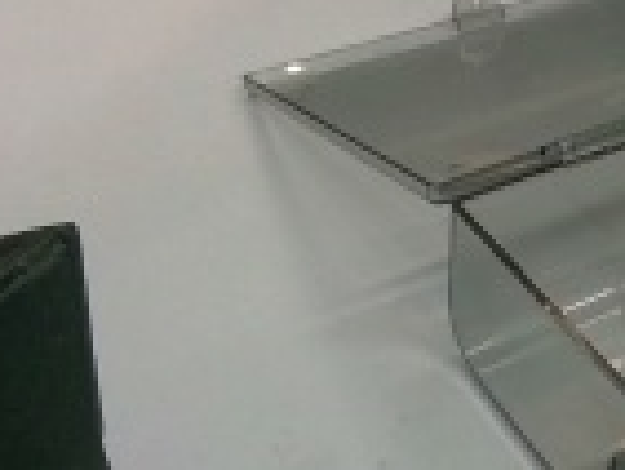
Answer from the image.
Relative to the camera, the spot at column 206, row 361 sits at a depth of 9.2 in.
Measured point to point, the spot at column 90, row 228 and the spot at column 609, row 379 are 6.1 in apart.
In camera coordinates, the spot at column 232, row 228 has a depth of 10.5 in.
The camera is separated from the spot at column 90, row 228 by 10.6 in.
From where the picture was taken, the spot at column 609, row 379 is about 6.5 in away.
